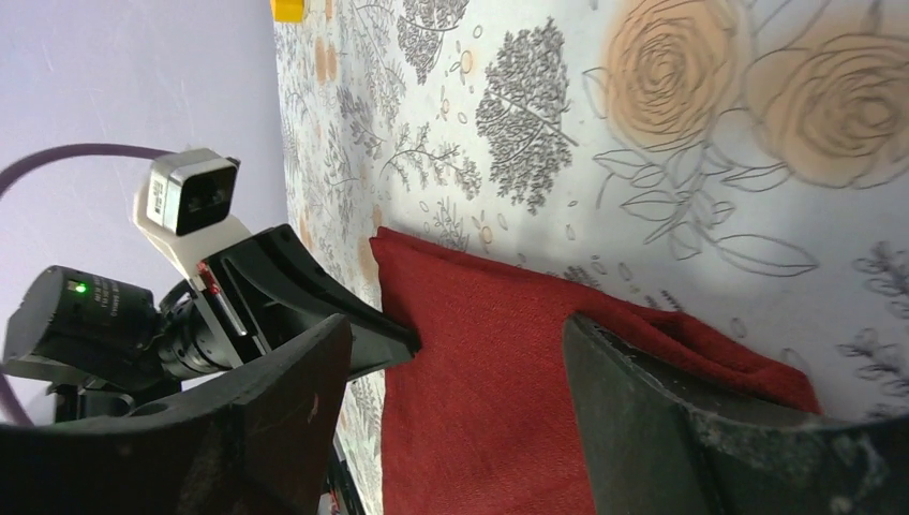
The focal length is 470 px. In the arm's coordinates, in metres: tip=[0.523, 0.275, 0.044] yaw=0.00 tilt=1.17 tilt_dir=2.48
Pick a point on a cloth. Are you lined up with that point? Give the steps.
Cloth: at (481, 442)
Going straight down, the gripper lands at: (535, 303)
Error right in the image ≈ -0.034 m
Error up in the image ≈ -0.079 m
Image right, in the arm's axes = (cos(yaw), sin(yaw)) = (cos(0.00), sin(0.00)) = (1.000, 0.000)
Image up, in the arm's axes = (-sin(yaw), cos(yaw)) = (0.000, 1.000)
Move = error right * image right + error up * image up = -0.034 * (1.000, 0.000) + (-0.079) * (0.000, 1.000) = (-0.034, -0.079) m
Target = tip + move = (0.523, 0.275) + (-0.034, -0.079) = (0.489, 0.196) m
Distance to move = sqrt((-0.034)^2 + (-0.079)^2) = 0.086 m
Lined up (within 0.02 m)? 0.086 >= 0.02, so no
